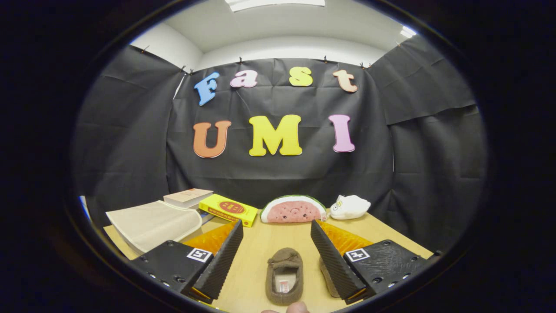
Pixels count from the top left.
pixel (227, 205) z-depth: 60.5 cm
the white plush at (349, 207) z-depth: 54.0 cm
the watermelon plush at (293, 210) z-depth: 57.3 cm
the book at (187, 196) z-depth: 58.9 cm
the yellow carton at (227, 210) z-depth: 56.2 cm
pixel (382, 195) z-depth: 82.1 cm
